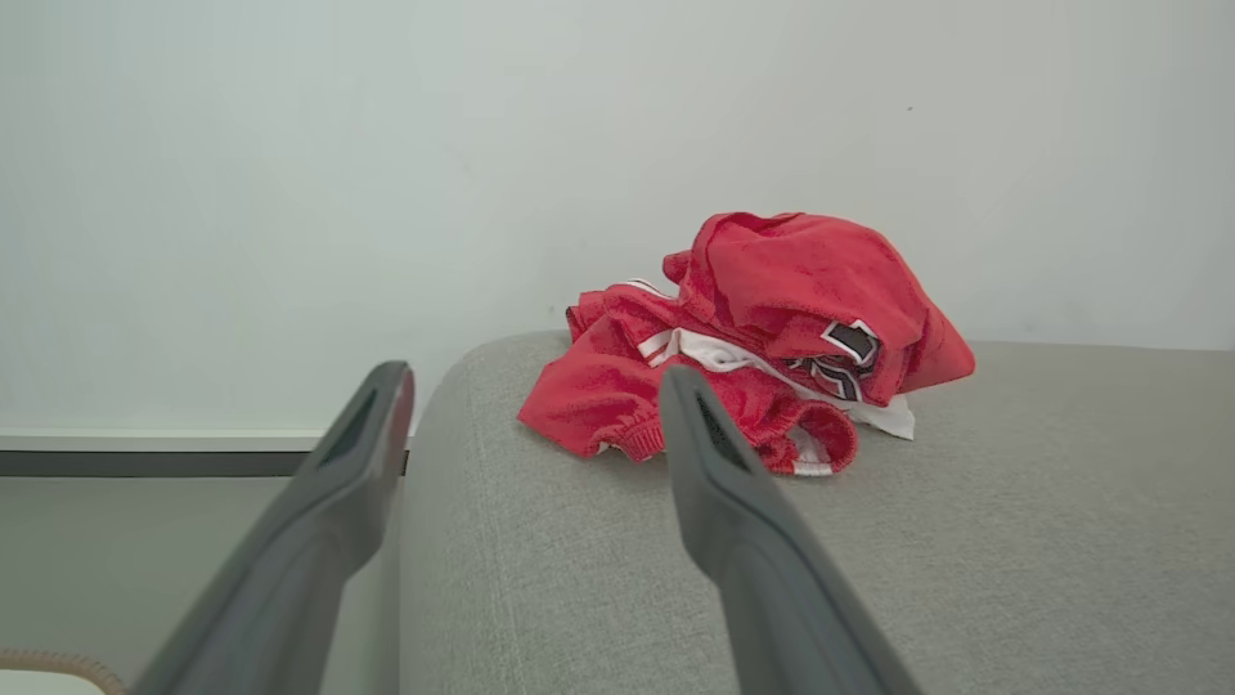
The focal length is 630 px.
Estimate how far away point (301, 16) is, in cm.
59.3
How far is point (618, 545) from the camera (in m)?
0.312
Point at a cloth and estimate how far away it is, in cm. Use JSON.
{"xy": [811, 328], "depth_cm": 31.6}
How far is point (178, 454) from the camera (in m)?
0.773
